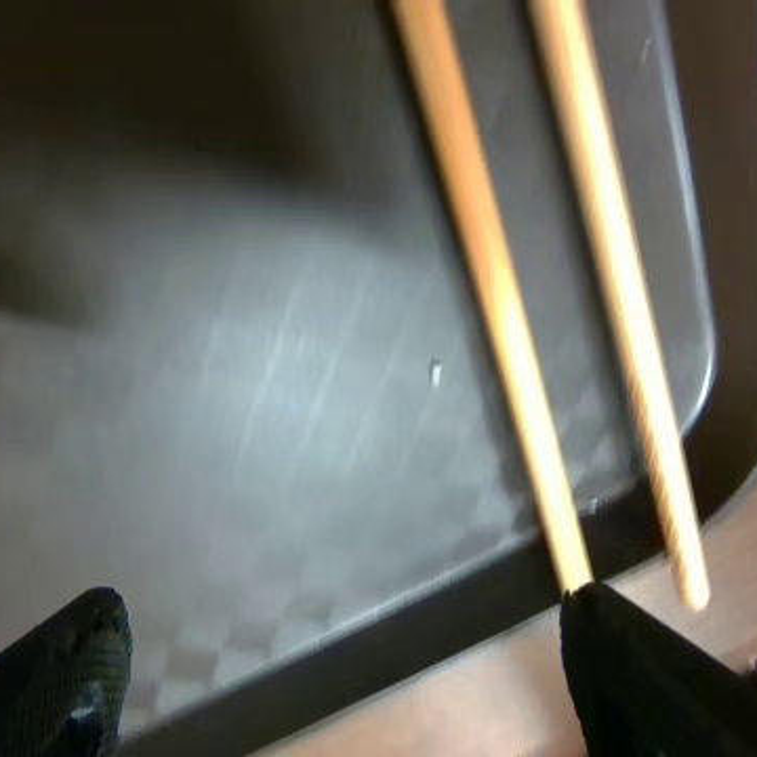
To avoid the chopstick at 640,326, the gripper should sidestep left.
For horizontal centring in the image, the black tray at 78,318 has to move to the right.
